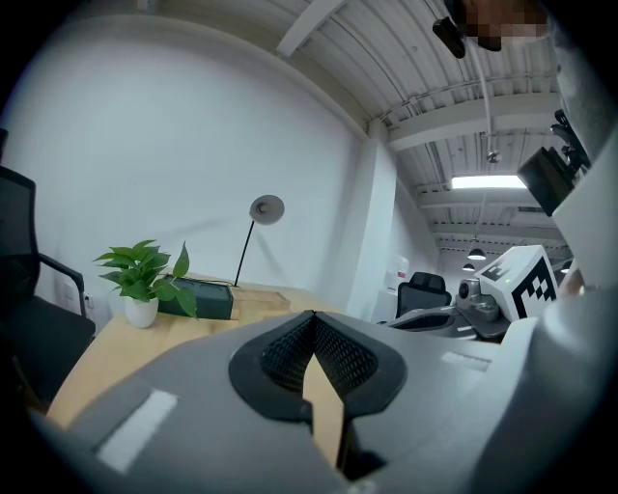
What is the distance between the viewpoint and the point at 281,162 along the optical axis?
38.73 inches

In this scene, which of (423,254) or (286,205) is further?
(423,254)

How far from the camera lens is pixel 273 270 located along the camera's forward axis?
1.021 m

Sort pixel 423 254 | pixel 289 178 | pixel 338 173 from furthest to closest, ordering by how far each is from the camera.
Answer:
1. pixel 423 254
2. pixel 338 173
3. pixel 289 178

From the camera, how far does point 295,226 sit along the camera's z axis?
1.105 m

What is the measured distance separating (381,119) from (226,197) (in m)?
2.008

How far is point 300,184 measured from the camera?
1.098 meters

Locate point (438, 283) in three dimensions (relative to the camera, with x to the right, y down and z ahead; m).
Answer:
(1.151, 0.349, 1.045)

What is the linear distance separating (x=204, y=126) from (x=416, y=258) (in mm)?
4016

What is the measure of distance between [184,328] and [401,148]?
2369mm

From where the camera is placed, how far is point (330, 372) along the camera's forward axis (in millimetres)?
76

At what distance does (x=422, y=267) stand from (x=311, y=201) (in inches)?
151.63

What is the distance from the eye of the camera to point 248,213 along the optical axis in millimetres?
889

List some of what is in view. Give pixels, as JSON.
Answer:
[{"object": "small white pot", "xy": [141, 312]}]

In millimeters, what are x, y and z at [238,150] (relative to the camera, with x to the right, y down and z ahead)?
(-475, -618, 796)

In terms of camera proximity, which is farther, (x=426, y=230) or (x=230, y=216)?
(x=426, y=230)

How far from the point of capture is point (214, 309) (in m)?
0.385

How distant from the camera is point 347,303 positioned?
1.188 metres
